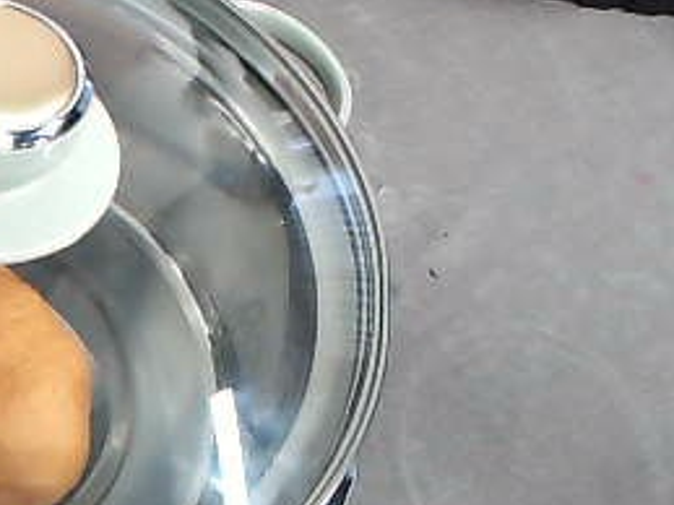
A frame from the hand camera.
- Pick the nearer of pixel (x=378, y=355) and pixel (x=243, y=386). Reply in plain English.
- Pixel (x=378, y=355) is closest.
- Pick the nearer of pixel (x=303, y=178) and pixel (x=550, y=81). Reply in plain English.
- Pixel (x=303, y=178) is closest.
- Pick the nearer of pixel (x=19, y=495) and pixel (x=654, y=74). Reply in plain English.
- Pixel (x=19, y=495) is closest.
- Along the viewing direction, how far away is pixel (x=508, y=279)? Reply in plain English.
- Looks like 56.4 centimetres.
